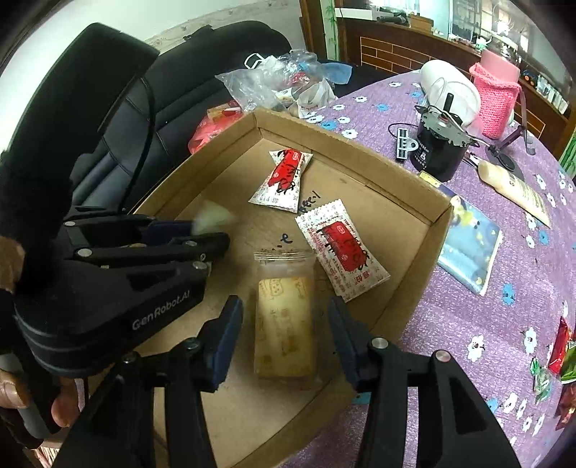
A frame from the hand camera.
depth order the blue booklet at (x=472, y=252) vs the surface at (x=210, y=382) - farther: blue booklet at (x=472, y=252)
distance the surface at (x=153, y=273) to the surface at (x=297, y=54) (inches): 40.1
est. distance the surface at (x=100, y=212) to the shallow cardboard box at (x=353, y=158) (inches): 7.5
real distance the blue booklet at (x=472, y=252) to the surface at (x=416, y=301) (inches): 3.8
